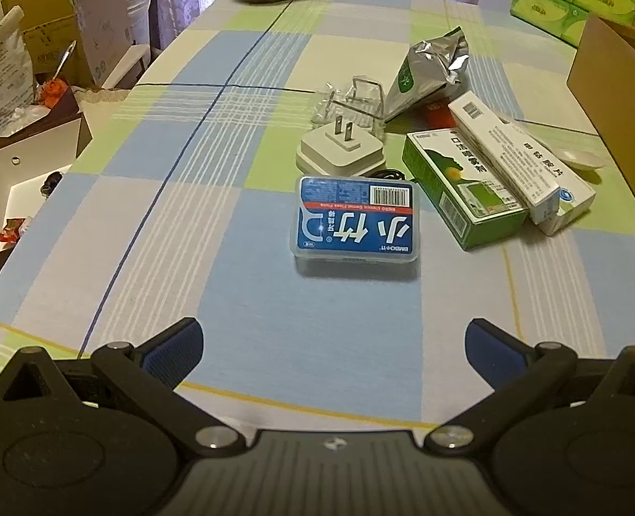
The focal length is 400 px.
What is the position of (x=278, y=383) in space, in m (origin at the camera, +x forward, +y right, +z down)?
(0.229, -0.023, 0.074)

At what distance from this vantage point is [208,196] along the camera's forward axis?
322mm

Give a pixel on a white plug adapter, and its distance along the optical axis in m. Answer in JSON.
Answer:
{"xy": [342, 150], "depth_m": 0.318}

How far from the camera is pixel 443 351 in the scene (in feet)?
0.794

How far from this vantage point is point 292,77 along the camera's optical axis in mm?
445

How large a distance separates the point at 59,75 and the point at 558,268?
4.005 ft

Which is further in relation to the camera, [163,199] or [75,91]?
[75,91]

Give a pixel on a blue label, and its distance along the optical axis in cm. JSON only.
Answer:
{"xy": [358, 225], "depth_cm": 25.6}

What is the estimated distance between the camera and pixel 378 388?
0.227 m

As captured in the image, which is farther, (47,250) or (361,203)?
(47,250)

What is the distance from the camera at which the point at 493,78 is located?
470 millimetres

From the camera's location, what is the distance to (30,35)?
0.803 meters

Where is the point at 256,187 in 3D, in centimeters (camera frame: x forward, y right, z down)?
(33.0, -5.1, -5.8)

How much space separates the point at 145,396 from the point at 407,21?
0.684 m

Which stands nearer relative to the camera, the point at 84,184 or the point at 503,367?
the point at 503,367

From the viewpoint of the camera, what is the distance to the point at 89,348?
234 mm

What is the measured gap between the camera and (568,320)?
0.252 metres

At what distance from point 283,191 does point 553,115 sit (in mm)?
364

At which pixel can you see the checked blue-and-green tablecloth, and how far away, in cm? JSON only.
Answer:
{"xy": [236, 182], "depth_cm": 33.3}

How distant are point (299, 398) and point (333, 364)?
30 mm
